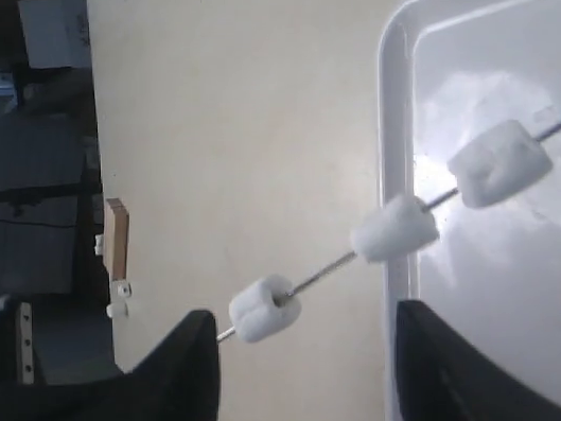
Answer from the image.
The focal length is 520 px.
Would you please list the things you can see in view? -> A skewer with three white pieces, a white tray, a pale tabletop, a small brown wooden piece, some small white bits and two dark gripper fingers.
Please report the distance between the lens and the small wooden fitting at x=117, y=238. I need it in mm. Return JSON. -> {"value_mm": 766}
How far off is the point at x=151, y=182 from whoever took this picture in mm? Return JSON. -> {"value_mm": 660}
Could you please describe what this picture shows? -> A thin skewer threaded with three white, marshmallow-like pieces is seen above a pale tabletop and a white tray, with dark gripper fingers at the bottom of the view.
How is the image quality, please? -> Rather soft and slightly blurry.
